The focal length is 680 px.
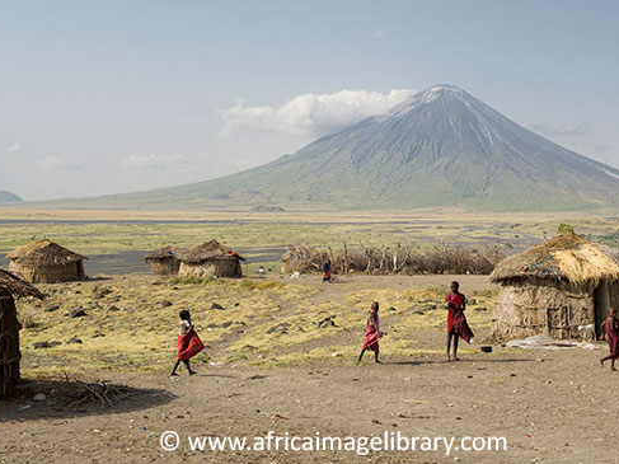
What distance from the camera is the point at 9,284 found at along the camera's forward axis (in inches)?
412

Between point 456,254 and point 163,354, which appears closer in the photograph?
point 163,354

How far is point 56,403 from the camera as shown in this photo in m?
10.6

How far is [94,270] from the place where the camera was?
43.3m

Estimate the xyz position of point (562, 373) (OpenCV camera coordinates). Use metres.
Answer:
(4.71, 2.63, 12.60)

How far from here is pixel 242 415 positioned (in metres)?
9.93

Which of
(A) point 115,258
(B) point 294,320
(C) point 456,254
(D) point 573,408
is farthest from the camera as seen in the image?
(A) point 115,258

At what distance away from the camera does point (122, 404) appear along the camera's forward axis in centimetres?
1056

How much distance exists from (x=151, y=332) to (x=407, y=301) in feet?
29.4

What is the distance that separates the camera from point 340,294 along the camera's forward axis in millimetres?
27357

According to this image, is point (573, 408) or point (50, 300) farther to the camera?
point (50, 300)

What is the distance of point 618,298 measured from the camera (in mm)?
16322

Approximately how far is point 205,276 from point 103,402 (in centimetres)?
2209

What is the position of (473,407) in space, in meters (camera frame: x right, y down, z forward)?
(2.46, 2.64, 10.18)

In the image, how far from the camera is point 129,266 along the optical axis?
45942 millimetres

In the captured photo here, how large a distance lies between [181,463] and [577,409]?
5.80 metres

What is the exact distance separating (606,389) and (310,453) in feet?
18.7

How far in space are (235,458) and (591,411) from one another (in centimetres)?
530

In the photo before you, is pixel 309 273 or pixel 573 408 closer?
pixel 573 408

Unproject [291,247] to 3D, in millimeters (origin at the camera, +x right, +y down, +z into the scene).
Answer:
(-977, 843, 37461)

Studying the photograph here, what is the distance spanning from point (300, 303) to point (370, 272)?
10519 millimetres

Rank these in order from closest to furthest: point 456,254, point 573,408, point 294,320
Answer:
point 573,408
point 294,320
point 456,254

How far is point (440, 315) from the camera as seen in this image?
21.0m
